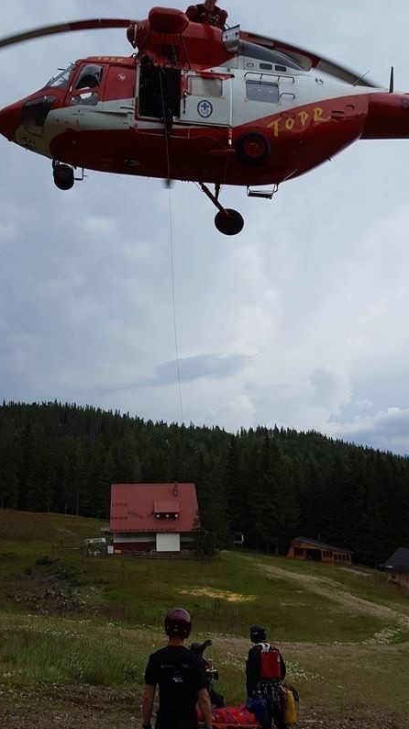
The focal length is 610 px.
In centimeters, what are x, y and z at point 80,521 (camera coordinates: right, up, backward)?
(-1567, -1985, -7594)

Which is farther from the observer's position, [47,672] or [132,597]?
[132,597]

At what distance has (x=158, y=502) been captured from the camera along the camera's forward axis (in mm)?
55360

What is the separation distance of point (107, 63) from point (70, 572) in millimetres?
37728

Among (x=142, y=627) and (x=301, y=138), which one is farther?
(x=142, y=627)

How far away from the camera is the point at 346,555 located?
238 ft

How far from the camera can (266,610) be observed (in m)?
34.2

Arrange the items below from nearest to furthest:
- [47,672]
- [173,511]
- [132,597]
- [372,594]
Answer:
[47,672], [132,597], [372,594], [173,511]

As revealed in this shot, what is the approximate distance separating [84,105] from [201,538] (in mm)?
45670

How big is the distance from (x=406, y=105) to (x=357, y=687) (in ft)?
44.3

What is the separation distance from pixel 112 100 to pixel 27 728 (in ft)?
30.9

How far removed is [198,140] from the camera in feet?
33.6

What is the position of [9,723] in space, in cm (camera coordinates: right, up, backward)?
(-246, -453, -756)

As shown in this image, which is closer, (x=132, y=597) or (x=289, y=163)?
(x=289, y=163)

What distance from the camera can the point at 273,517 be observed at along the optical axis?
75391 millimetres

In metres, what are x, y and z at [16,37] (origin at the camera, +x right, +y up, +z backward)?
(-2.85, 4.93, -9.21)

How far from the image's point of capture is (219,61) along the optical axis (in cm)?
1068

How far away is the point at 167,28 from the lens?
32.1 feet

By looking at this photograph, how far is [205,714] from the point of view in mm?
5107

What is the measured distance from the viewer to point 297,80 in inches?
435

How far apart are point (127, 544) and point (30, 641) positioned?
42.2 metres

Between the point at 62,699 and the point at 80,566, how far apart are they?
37113 millimetres

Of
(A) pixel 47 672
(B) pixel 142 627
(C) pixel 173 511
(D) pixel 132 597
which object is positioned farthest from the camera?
(C) pixel 173 511
